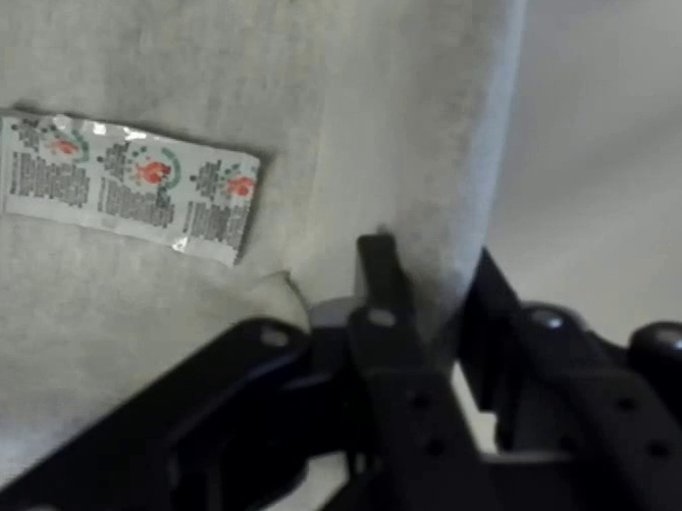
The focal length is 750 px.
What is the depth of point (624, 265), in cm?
34.1
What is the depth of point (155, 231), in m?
0.241
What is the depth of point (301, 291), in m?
0.234
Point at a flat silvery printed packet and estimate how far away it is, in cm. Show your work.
Position in the image: (123, 186)
Endpoints: (108, 231), (132, 126)
Span in pixels = sqrt((132 - 108)**2 + (231 - 126)**2) = 108 px
True span ~ 3.5 cm
Depth = focal length * true span / span in pixels = 750 * 3.5 / 108 = 24.3 cm
